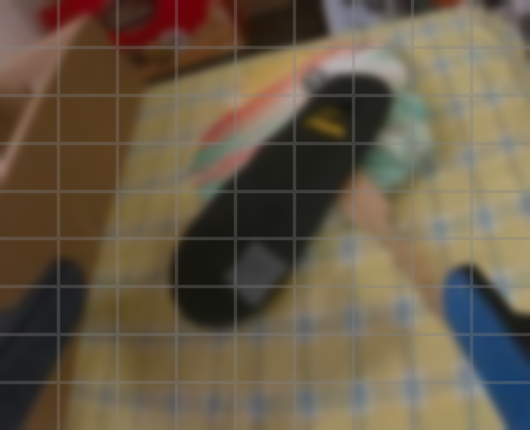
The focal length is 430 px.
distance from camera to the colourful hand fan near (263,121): 36 cm
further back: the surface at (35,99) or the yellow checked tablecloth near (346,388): The surface at (35,99)
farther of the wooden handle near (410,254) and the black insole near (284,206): The black insole
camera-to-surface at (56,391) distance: 28 cm
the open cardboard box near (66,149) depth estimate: 33 cm
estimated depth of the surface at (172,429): 25 cm
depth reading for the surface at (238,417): 24 cm
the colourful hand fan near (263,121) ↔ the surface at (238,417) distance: 23 cm
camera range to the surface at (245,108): 37 cm
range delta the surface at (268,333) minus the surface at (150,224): -9 cm
